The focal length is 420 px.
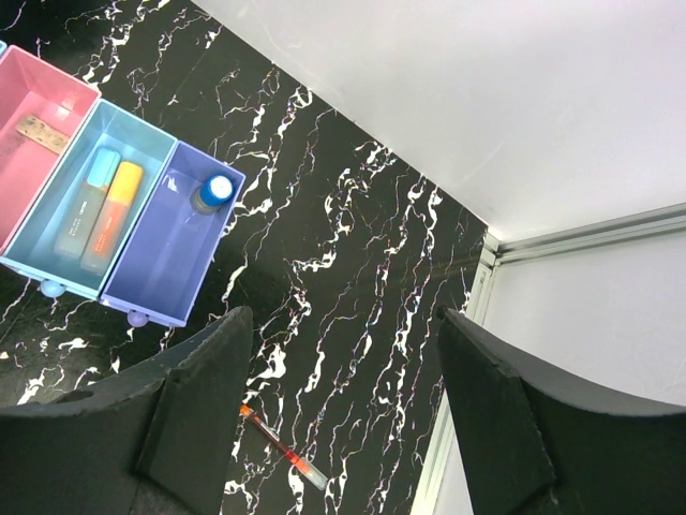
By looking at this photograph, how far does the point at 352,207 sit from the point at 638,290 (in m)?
0.390

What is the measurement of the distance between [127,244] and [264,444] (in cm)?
26.8

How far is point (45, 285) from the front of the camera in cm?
36.3

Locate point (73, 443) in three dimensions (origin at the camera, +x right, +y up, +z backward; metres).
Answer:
(-0.035, -0.023, -0.053)

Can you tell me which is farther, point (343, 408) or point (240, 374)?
point (343, 408)

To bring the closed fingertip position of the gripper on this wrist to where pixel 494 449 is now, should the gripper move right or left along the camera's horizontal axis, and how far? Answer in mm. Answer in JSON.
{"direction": "right", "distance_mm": 34}

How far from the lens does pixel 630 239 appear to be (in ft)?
1.889

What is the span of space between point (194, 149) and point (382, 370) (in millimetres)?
361

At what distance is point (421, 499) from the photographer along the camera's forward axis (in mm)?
571

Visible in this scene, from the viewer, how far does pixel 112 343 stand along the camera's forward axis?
418 mm

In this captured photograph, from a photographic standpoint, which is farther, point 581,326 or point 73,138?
point 581,326

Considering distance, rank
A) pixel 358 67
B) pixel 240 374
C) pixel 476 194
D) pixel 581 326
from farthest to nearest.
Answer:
pixel 476 194
pixel 581 326
pixel 358 67
pixel 240 374

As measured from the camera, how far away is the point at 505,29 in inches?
16.27

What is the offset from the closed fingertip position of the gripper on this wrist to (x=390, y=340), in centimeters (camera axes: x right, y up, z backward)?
(6.2, -9.0, -43.6)

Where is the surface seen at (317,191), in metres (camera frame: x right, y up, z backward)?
(-0.039, 0.094, -0.564)

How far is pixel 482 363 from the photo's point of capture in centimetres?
9.9

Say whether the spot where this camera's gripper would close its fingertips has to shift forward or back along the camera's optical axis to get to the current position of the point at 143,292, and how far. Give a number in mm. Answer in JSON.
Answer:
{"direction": "forward", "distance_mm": 287}

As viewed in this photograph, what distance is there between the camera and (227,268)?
0.488 metres

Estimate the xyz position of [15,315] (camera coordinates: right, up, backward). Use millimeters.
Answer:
(-306, -50, -383)

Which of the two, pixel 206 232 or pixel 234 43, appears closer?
pixel 206 232

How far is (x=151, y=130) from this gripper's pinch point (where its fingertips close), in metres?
0.350

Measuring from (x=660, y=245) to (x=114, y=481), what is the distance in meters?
0.652

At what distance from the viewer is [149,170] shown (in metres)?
0.457

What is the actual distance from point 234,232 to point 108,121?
16.9cm

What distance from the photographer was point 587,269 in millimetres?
612

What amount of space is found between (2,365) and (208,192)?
24.1 centimetres

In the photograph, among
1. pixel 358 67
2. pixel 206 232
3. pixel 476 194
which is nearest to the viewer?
pixel 206 232
